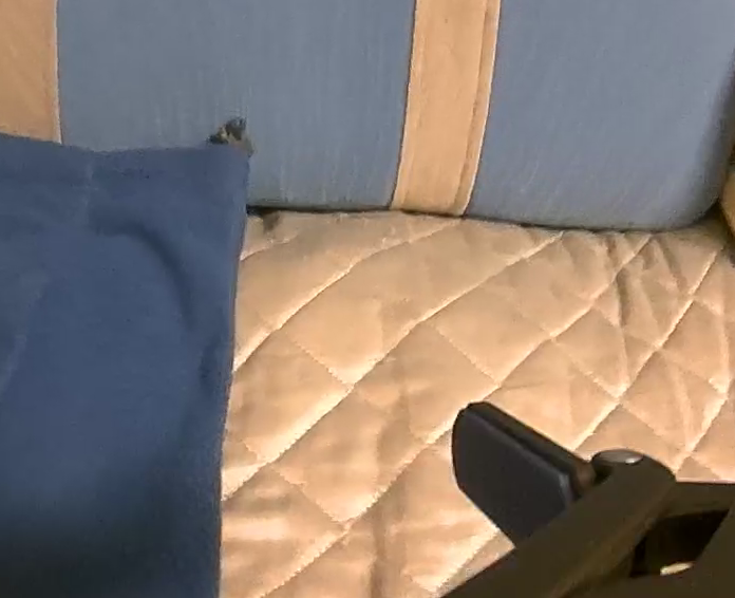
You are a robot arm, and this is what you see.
<question>Estimate how far pixel (533, 499) lies from pixel (316, 50) in the physical scene.</question>
<answer>12.4 inches</answer>
<question>Estimate how far pixel (70, 419) lies from pixel (331, 394) in the physical scene.</question>
<answer>4.5 inches</answer>
<question>Estimate how far pixel (288, 346) lies from pixel (73, 466) in the physical scene.</question>
<answer>4.9 inches</answer>
<question>Check if pixel (73, 466) is closer to camera than pixel (595, 323).</question>
<answer>yes</answer>
<question>Distance of pixel (316, 50) from the lens?</question>
<answer>14.9 inches</answer>
<question>Estimate the distance from the camera to pixel (288, 346).</question>
<answer>14.0 inches</answer>
<question>closest to cam between pixel (331, 394) and pixel (70, 419)?</question>
<answer>pixel (70, 419)</answer>
